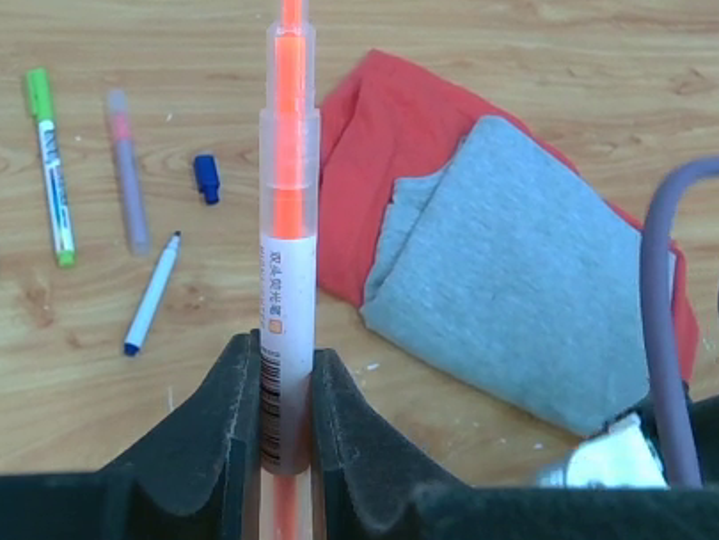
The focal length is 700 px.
[request] In three-dimensional space, how far apart are the surface at (x=327, y=203) and the surface at (x=130, y=375)? No need to be exact.
[reply] The estimated distance from the surface at (x=130, y=375) to the surface at (x=327, y=203) is 16 cm.
[request] Figure out the depth difference between the surface at (x=229, y=121) and the closer surface at (x=38, y=427)
No need to be exact.
[reply] Subtracting the depth of the surface at (x=38, y=427) from that of the surface at (x=229, y=121) gives 13 cm.
[request] Can you tell me which is farther away, the surface at (x=130, y=375) or the surface at (x=327, y=203)?
[reply] For the surface at (x=130, y=375) versus the surface at (x=327, y=203), the deeper object is the surface at (x=327, y=203).
[request] The surface at (x=501, y=361) is how far from the camera? No need to be exact.
[reply] The surface at (x=501, y=361) lies at roughly 46 cm from the camera.
[request] Give me the range from the camera to the surface at (x=572, y=272). No need to be exact.
[reply] The image puts the surface at (x=572, y=272) at a depth of 50 cm.
[request] Could you estimate how far the surface at (x=242, y=189) is from the camera? No need to be exact.
[reply] The range from the camera to the surface at (x=242, y=189) is 47 cm.
[request] What is the distance between the surface at (x=242, y=189) and the surface at (x=229, y=121), measured point to point? No need to be exact.
[reply] The surface at (x=242, y=189) and the surface at (x=229, y=121) are 5 cm apart.
